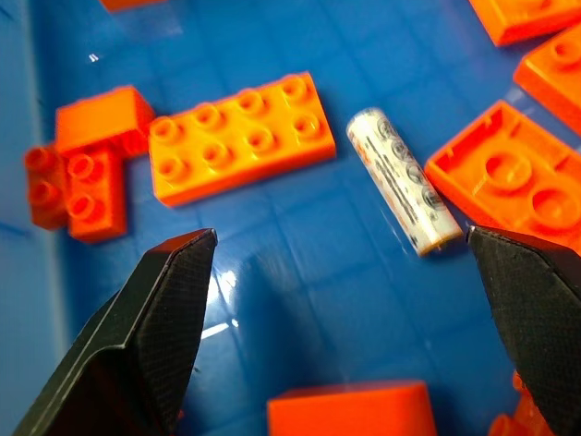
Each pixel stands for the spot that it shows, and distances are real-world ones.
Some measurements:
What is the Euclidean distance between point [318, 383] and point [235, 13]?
approx. 15.0cm

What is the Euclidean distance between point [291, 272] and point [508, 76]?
approx. 10.2cm

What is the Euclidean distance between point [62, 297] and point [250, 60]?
approx. 11.1cm

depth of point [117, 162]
approx. 13.2cm

